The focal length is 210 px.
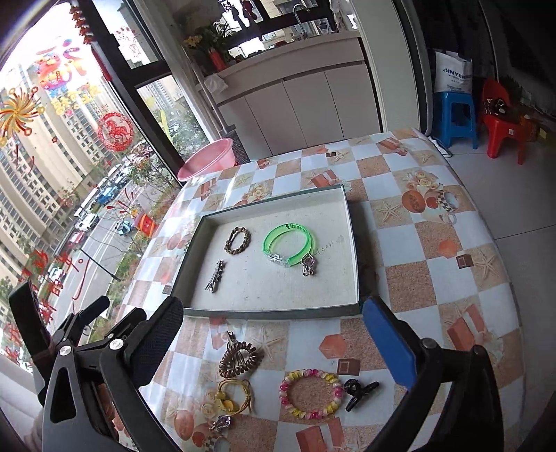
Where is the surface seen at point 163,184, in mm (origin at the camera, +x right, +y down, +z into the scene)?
(-680, -330, 1190)

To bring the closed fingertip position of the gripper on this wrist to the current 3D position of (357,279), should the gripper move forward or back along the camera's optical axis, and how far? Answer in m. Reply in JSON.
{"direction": "forward", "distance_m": 0.098}

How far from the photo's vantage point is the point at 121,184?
2.943 feet

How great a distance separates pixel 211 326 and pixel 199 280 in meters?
0.098

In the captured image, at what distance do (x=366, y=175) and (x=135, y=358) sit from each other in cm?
43.0

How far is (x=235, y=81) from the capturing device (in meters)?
1.144

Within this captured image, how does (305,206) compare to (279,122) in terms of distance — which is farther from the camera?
(279,122)

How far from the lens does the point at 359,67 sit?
94.6cm

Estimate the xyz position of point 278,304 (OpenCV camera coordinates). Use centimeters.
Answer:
(0.8, 9.1, 28.0)

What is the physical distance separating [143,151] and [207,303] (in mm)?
1150

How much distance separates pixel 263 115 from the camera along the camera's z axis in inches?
53.42

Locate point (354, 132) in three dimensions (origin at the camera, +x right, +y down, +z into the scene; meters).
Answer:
(0.602, -0.767, 1.348)

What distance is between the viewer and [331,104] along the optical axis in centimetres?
120.6

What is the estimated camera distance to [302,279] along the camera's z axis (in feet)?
0.950

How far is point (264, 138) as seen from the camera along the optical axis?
59.55 inches

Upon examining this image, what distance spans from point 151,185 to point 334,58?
1372 millimetres

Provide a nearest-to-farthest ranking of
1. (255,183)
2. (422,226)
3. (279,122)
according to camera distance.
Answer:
(422,226) < (255,183) < (279,122)

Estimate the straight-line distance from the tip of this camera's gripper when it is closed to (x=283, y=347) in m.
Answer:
0.150

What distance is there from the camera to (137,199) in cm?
99.8

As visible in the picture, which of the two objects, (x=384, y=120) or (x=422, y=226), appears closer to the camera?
(x=422, y=226)

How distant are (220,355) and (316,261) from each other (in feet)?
0.630

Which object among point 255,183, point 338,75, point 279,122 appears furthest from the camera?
point 279,122

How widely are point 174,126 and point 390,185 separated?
145.7 centimetres

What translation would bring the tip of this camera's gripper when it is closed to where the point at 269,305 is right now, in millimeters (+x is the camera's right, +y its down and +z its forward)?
(-6, 56, 155)

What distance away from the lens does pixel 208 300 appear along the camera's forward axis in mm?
328

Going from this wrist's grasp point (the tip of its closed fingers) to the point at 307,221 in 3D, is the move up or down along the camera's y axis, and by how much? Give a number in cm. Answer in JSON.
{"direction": "up", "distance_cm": 6.3}

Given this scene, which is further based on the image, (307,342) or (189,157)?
(189,157)
